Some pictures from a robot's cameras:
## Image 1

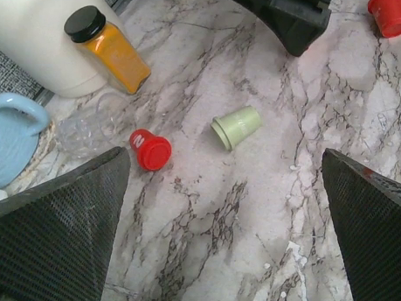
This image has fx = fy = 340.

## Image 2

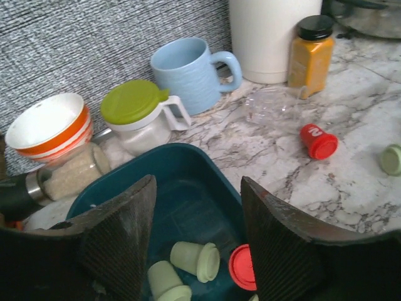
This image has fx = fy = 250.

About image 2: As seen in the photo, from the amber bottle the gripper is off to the left.
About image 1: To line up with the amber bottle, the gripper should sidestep left.
